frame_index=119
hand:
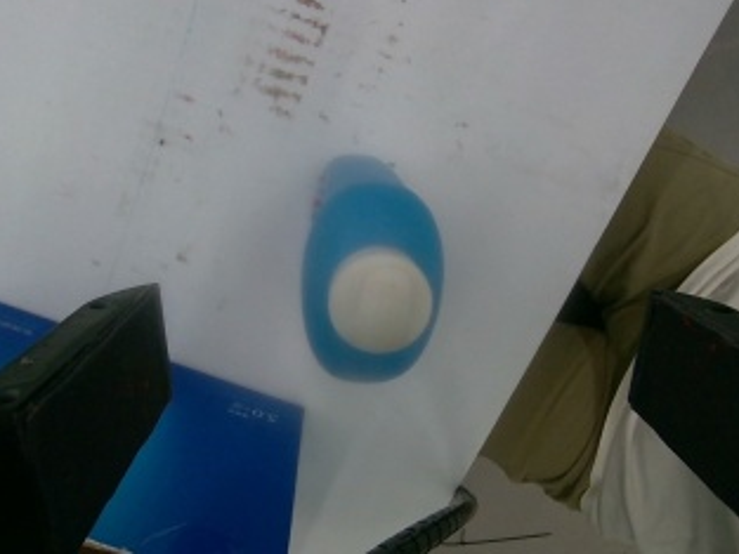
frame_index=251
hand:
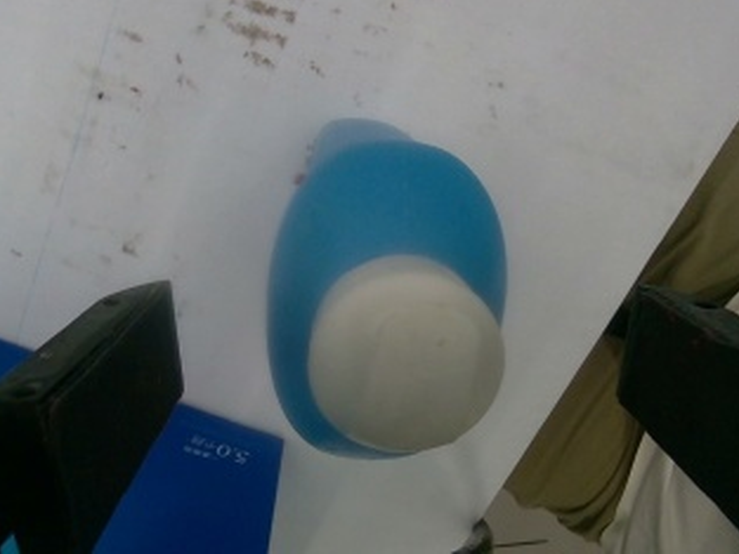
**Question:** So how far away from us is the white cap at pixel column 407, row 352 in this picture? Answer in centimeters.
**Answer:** 7.5cm

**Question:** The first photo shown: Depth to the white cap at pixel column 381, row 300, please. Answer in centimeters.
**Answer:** 15.2cm

